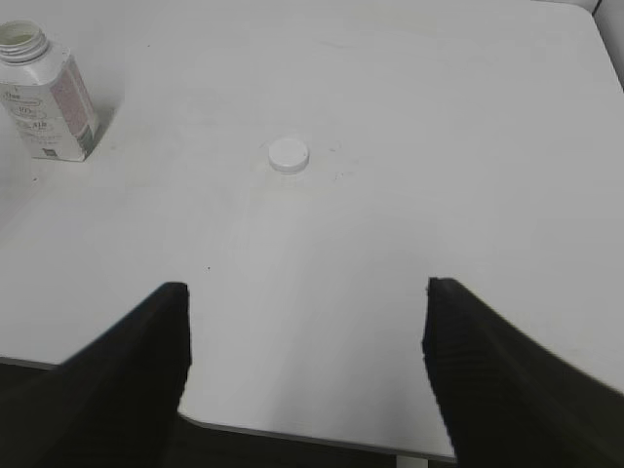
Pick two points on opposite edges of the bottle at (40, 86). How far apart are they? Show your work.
Physical size ≈ 12.6 cm
Edges: (14, 21), (69, 160)
Size in the image = √((69 − 14)² + (160 − 21)²) = 149 px
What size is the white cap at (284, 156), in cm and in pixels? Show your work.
Physical size ≈ 3.9 cm
Edges: (268, 156), (308, 156)
Size in the image = 308 − 268 = 40 px
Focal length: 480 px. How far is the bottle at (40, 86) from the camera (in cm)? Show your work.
Distance = focal length × physical size ÷ size in the image = 480 × 12.6 ÷ 149 = 40.6 cm
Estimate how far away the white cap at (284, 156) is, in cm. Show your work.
Distance = focal length × physical size ÷ size in the image = 480 × 3.9 ÷ 40 = 46.8 cm
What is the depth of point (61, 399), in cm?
7.2
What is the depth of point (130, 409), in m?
0.084
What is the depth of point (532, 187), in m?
0.454
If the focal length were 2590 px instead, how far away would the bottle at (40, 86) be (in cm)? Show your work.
Distance = focal length × physical size ÷ size in the image = 2590 × 12.6 ÷ 149 = 219.0 cm
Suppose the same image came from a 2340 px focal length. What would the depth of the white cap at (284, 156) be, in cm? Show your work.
Distance = focal length × physical size ÷ size in the image = 2340 × 3.9 ÷ 40 = 228.2 cm
